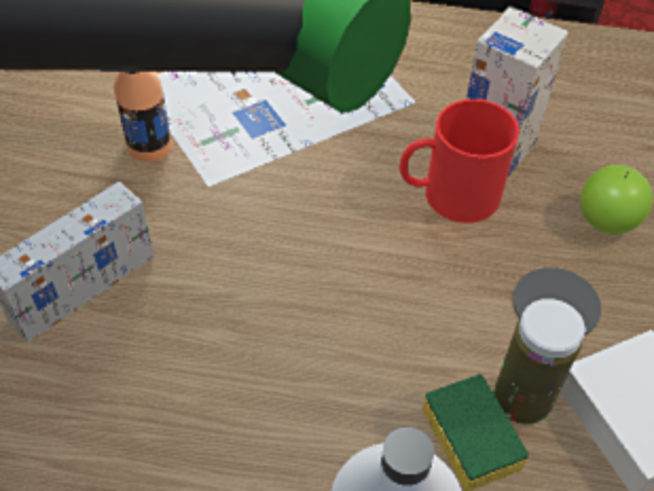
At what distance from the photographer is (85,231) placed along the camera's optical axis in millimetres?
885

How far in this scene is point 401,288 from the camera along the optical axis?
0.96 metres

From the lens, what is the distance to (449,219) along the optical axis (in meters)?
1.02

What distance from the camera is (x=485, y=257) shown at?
3.255 ft

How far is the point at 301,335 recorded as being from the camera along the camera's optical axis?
0.92 metres

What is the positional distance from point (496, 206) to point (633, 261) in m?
0.17

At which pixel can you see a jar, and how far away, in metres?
(538, 360), 0.766 metres

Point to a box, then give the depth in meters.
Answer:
(644, 413), 0.821 meters

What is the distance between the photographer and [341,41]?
0.53 metres

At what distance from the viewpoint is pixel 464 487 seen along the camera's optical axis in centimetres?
80.9

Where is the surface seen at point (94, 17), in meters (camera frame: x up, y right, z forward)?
(0.118, -0.121, 0.468)

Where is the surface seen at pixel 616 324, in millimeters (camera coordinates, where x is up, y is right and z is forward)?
(-86, 312, 937)

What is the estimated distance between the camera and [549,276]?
3.187 ft
